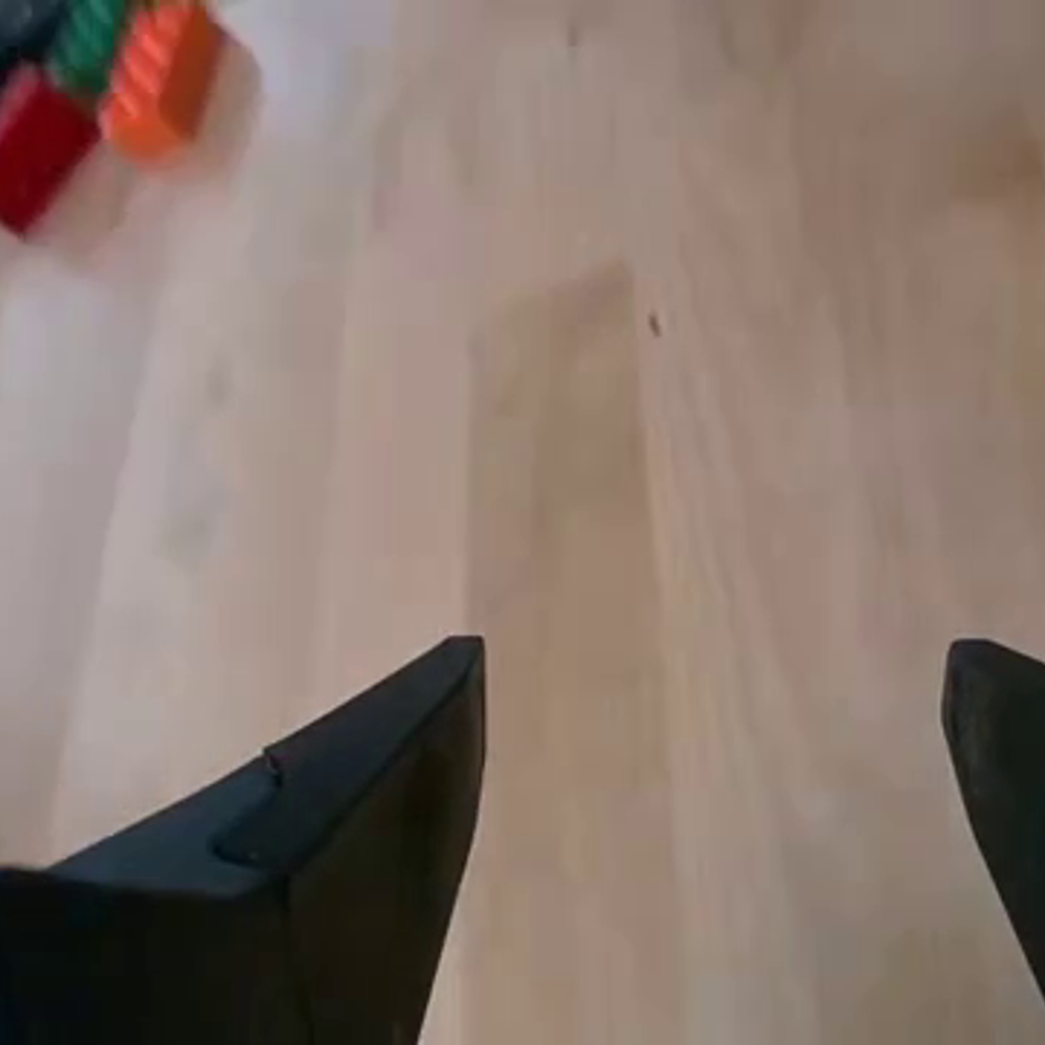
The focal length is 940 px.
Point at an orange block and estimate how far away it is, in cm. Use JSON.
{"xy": [164, 76], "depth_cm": 36.7}
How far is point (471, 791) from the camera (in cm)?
9.9
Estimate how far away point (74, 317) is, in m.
0.361
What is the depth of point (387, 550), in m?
0.234
